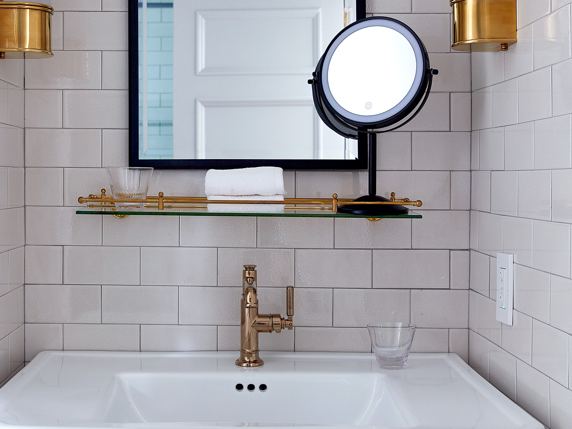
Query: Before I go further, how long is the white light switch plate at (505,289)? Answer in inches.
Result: 4.8
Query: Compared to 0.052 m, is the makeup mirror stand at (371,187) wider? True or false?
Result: true
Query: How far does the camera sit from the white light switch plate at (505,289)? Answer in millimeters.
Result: 1687
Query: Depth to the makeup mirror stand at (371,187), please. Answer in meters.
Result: 1.832
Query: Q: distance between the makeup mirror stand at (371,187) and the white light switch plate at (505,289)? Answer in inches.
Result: 12.7
